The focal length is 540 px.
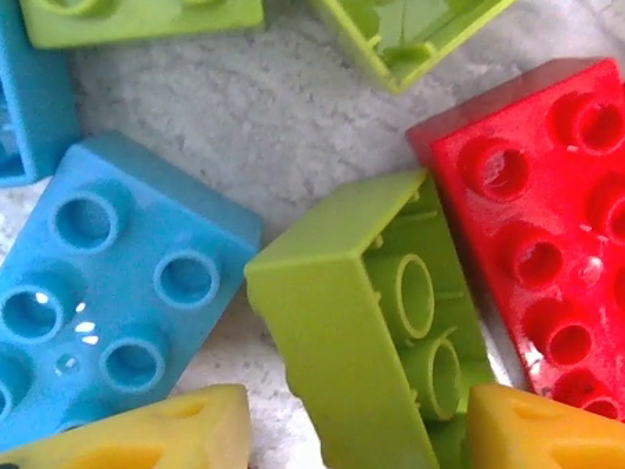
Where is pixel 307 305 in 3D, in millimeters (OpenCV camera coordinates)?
(-1, 9, 74)

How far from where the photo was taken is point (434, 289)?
0.095 metres

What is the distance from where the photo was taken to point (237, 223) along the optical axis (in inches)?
3.53

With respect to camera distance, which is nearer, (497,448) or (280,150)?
(497,448)

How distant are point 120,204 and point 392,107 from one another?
0.162 feet

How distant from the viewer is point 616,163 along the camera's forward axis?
83 millimetres

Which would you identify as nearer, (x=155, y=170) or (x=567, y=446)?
(x=567, y=446)

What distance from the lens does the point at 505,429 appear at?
0.072m

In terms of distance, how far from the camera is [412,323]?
8.6 cm

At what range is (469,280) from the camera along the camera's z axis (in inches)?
3.88

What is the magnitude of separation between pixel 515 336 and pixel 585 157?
32 millimetres

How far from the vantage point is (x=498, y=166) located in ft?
0.277

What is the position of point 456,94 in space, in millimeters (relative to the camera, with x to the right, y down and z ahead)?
(27, -26, 97)

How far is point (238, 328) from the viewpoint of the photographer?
109mm

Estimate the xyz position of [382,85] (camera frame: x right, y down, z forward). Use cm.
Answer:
(1.0, -2.2, 7.7)

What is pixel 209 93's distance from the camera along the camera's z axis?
95mm

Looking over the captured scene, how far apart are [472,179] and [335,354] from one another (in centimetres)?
3.3

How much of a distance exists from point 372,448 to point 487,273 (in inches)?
1.28

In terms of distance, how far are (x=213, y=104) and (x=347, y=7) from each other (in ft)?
0.093

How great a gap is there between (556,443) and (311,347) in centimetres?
3.4

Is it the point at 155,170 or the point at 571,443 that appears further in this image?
the point at 155,170
